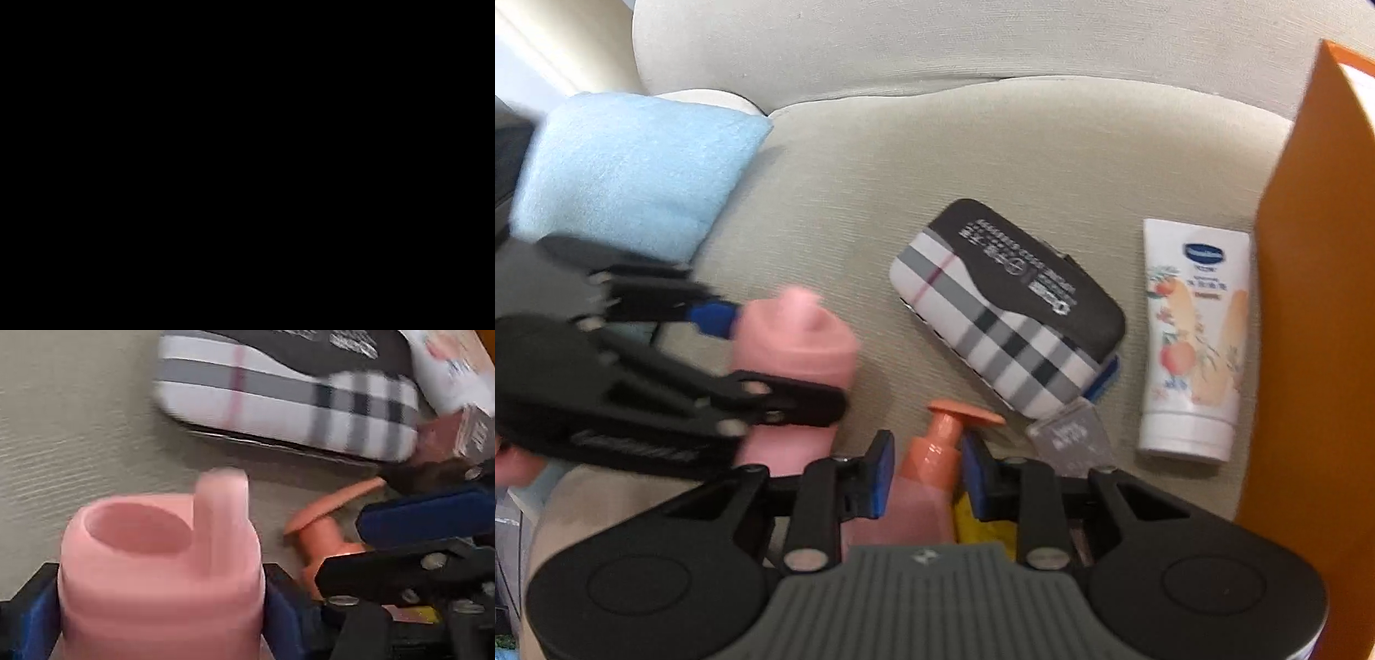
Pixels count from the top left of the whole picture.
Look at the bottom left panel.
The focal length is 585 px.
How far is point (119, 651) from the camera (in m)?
0.116
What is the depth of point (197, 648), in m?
0.116
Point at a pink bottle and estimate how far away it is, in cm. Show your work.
Position in the image: (160, 602)
Edge pixels: (62, 612), (263, 601)
Span in the image = √((263 − 62)² + (612 − 601)²) = 201 px
True span ≈ 4.3 cm
Distance = focal length × true span ÷ span in the image = 585 × 4.3 ÷ 201 = 12.5 cm
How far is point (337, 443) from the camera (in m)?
0.207
